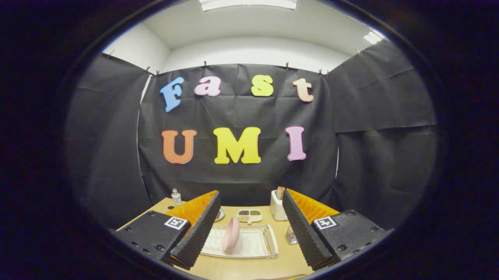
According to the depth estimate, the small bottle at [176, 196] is 59.1 centimeters from the camera.
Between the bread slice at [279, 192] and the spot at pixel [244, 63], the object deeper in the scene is the spot at pixel [244, 63].
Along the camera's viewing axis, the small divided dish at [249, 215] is 66.8 centimeters out.
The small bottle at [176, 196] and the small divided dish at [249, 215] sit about 47.5 centimeters from each other.
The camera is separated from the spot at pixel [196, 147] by 89.9 centimeters.
